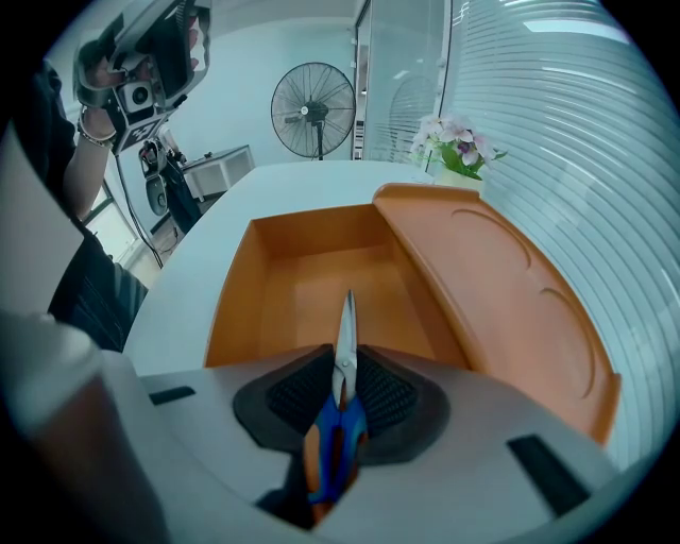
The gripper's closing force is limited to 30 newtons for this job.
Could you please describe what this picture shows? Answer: The picture shows a wide-angle view of a white table bearing an open orange box and a pot of flowers, with a bladed hand tool held in the foreground gripper and a person holding a similar device at the left.
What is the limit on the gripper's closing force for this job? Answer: The gripper's closing force is limited to 30 newtons.
I need the actual distance from the open orange container at (313, 286) to the surface at (386, 364), not the on-screen one. Use cm. Leave out the unit. Answer: 9.8
Estimate how far from the lens the open orange container at (313, 286) is. Use cm. Leave out the unit. Answer: 15.2
Looking at this photo, is the surface at (256, 239) or the surface at (364, 228) farther from where the picture was taken? Answer: surface at (364, 228)
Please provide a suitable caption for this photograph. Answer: A gripper holds a pointed cutting tool with blue and orange handles before an open orange box on a white table.
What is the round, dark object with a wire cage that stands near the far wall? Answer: It is a standing fan.
What is the depth separation between the surface at (459, 296) and the surface at (442, 245), the farther of the two in cm? Leave out the unit. Answer: 2.6
